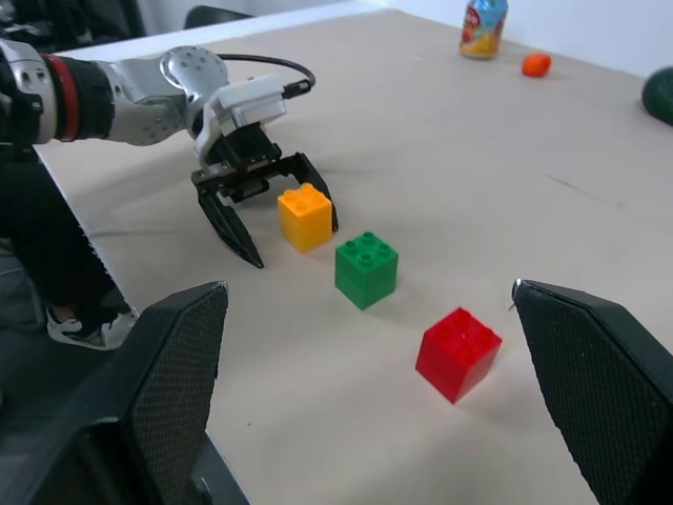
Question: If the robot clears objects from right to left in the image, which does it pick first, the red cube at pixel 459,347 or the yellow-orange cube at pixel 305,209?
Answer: The red cube.

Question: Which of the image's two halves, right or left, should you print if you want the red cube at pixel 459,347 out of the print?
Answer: Left.

